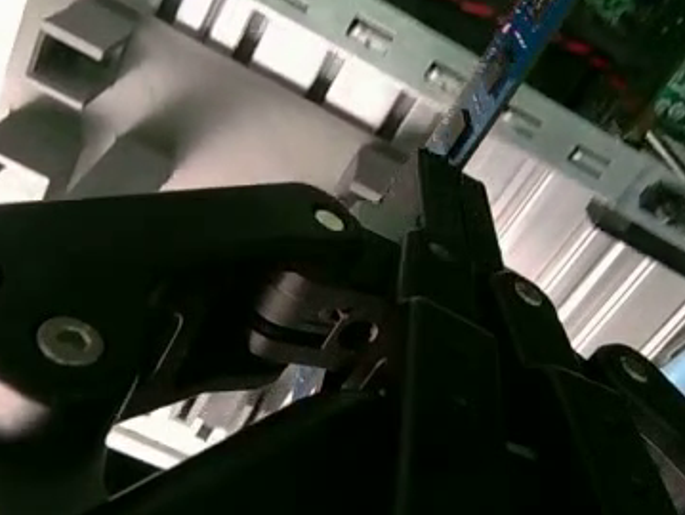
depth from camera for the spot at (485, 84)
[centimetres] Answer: About 16.1 cm
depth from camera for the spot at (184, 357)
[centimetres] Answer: About 10.6 cm
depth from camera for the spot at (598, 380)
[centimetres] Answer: About 11.8 cm
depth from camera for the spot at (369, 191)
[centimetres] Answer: About 35.0 cm
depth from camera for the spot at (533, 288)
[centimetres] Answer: About 12.8 cm
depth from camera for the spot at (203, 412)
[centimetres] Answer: About 47.8 cm
